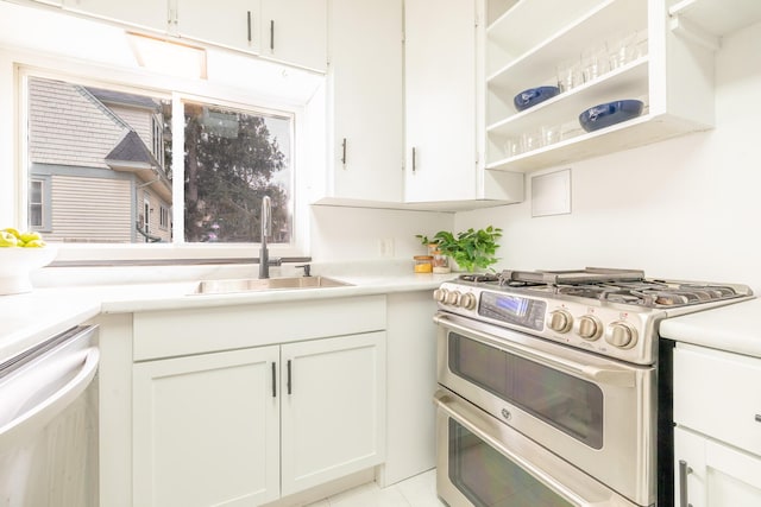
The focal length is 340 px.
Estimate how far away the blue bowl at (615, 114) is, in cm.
119.2
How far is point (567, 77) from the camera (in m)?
1.484
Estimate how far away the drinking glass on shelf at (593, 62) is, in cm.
135.4
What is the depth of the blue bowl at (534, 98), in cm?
148.6
